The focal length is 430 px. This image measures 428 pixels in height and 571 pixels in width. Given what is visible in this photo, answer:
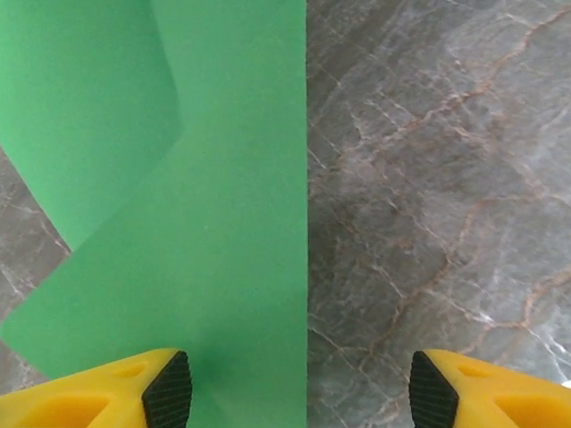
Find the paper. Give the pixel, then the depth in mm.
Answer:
(201, 230), 125 mm

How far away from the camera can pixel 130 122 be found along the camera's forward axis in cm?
13.1

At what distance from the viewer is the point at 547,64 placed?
111 mm

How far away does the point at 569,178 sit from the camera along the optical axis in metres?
0.110

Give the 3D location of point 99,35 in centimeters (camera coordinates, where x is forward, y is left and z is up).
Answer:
(13.1, 5.7, 5.4)

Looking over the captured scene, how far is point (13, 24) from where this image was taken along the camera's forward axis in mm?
136

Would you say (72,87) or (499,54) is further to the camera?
(72,87)

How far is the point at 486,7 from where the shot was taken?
114 millimetres

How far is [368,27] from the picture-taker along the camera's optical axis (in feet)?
0.394

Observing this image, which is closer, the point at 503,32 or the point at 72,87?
the point at 503,32

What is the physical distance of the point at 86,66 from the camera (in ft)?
0.434

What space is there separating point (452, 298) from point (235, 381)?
2.53 inches

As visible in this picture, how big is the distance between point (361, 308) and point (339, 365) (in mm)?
17

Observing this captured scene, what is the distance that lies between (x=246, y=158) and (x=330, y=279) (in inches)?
1.66

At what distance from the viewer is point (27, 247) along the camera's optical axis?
0.140m

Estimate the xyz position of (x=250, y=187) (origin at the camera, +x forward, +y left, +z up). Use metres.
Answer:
(0.123, 0.010, 0.007)
